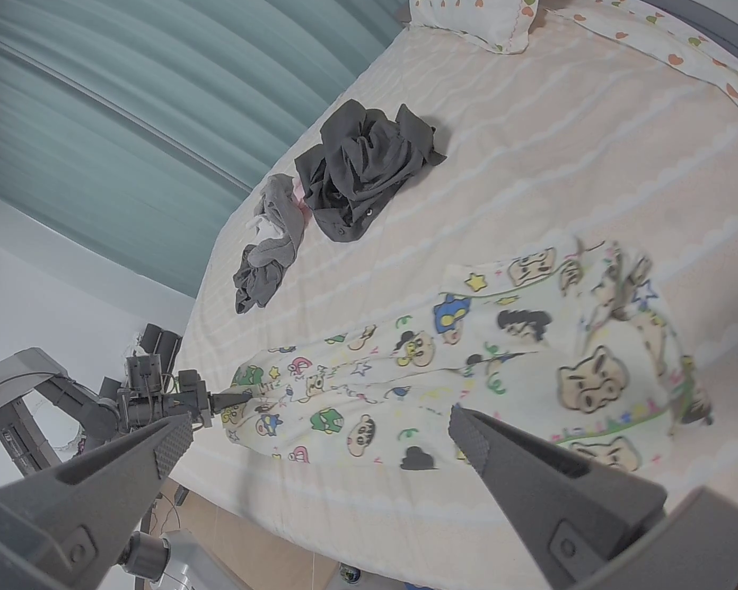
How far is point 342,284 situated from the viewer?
46.7 centimetres

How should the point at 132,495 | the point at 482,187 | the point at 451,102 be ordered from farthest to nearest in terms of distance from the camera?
the point at 451,102 > the point at 482,187 > the point at 132,495

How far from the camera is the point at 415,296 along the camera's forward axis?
1.158ft

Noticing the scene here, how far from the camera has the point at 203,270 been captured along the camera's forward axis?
7.301ft

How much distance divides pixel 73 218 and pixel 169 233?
1.000m

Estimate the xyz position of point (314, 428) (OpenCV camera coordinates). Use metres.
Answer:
(-0.066, 0.175, 0.336)

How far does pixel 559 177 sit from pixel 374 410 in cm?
33.0

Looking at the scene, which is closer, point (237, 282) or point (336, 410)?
point (336, 410)

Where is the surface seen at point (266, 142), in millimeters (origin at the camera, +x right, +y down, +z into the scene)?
(-574, -901, 1399)

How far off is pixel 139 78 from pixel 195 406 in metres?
1.764

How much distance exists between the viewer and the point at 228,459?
1.576ft

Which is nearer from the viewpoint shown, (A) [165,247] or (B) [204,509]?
(B) [204,509]

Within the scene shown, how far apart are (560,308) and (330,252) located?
415mm

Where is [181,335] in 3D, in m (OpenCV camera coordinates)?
(-1.938, 0.455, 2.433)

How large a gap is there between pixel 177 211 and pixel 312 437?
2057mm

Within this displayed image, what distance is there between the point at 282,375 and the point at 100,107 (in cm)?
197.3

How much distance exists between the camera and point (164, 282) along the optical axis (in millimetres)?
2322

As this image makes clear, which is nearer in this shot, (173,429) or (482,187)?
(173,429)

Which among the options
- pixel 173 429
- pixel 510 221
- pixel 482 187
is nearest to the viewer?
pixel 173 429

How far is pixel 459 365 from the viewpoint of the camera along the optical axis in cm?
25.6

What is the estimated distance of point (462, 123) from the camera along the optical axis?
16.12 inches

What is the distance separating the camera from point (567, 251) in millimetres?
242

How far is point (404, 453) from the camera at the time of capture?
0.252 meters
